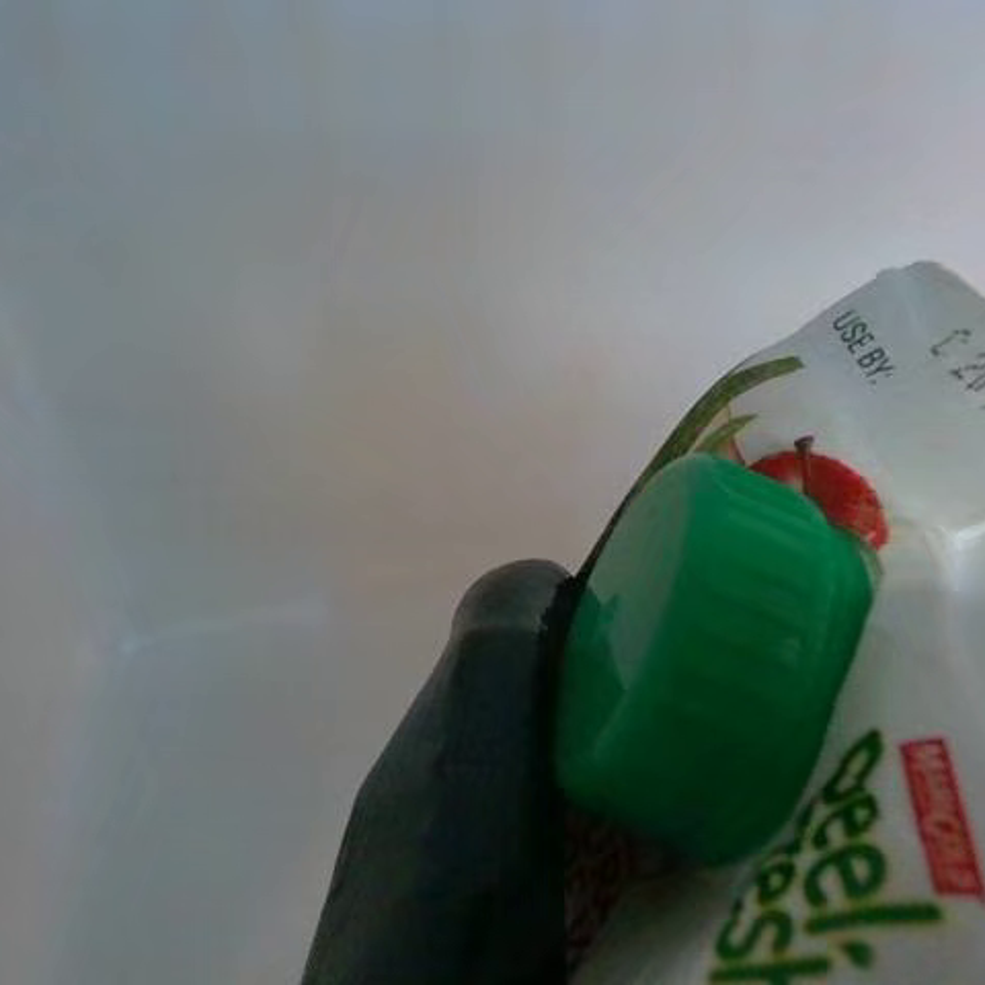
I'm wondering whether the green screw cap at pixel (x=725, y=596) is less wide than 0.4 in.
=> no
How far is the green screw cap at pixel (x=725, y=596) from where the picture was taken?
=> Roughly 59 mm from the viewpoint.
